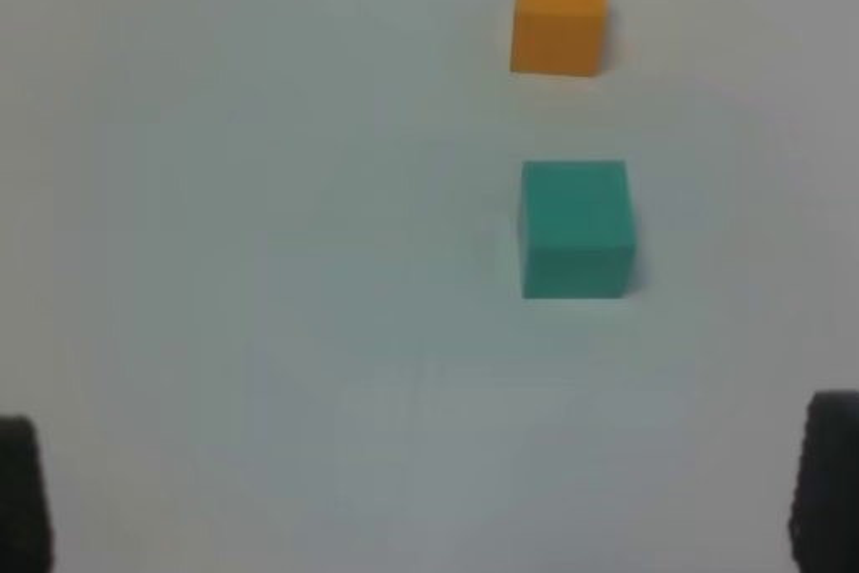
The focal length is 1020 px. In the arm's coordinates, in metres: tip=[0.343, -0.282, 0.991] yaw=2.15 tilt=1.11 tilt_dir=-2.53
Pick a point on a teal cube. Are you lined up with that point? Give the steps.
Teal cube: pixel (574, 226)
Spot straight below the gripper: below the picture
Error right in the picture ≈ 0.067 m
Error up in the picture ≈ 0.187 m
Picture right, in the arm's axes = (cos(yaw), sin(yaw)) = (cos(2.15), sin(2.15)) = (-0.547, 0.837)
Picture up, in the arm's axes = (-sin(yaw), cos(yaw)) = (-0.837, -0.547)
Move = error right × picture right + error up × picture up = 0.067 × (-0.547, 0.837) + 0.187 × (-0.837, -0.547) = (-0.193, -0.046) m
New position = tip + move = (0.343, -0.282) + (-0.193, -0.046) = (0.150, -0.328) m
Length of the move = √((-0.193)² + (-0.046)²) = 0.198 m
Lined up (within 0.02 m)? 0.198 ≥ 0.02, so no
